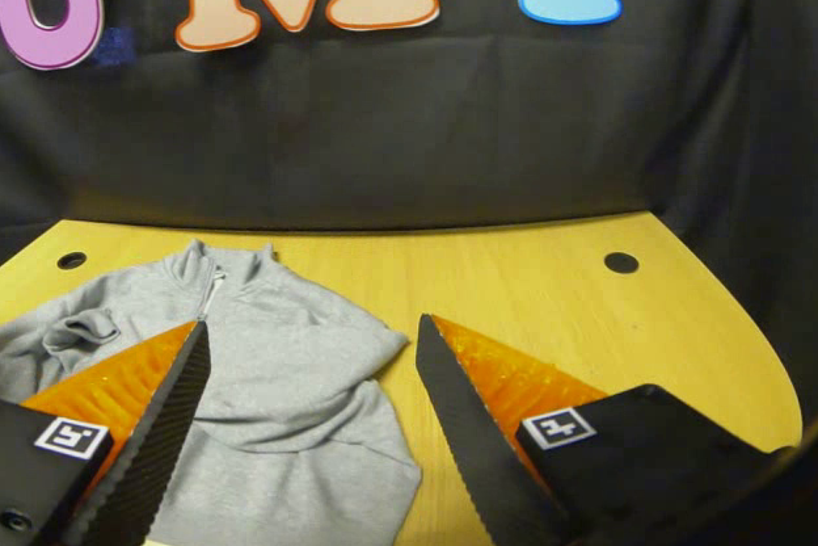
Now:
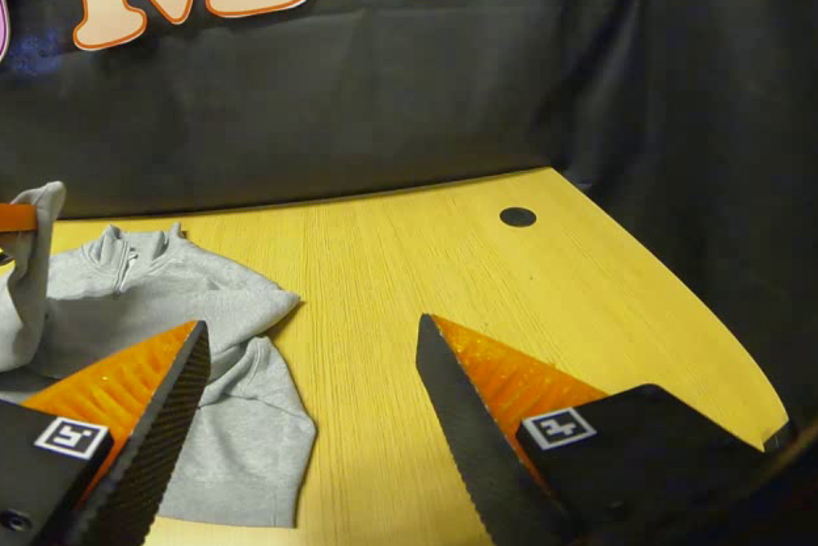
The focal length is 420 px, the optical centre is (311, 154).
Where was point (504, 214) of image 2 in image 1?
[608, 259]
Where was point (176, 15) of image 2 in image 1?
[293, 21]
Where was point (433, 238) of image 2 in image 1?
[541, 281]
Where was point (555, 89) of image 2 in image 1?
[664, 132]
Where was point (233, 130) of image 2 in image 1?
[344, 150]
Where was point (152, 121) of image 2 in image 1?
[256, 133]
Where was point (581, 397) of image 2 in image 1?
on the gripper
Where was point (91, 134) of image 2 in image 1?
[185, 140]
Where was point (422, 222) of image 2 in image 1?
[530, 263]
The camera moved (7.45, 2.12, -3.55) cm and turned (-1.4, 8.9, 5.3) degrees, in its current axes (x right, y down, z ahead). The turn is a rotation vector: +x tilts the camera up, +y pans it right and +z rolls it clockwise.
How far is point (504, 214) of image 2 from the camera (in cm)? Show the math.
Match in image 1: (608, 259)
Lens distortion: too large to triangulate
Estimated depth ≈ 58.4 cm
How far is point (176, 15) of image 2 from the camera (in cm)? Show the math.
Match in image 1: (293, 21)
Lens distortion: too large to triangulate
Estimated depth ≈ 58.3 cm
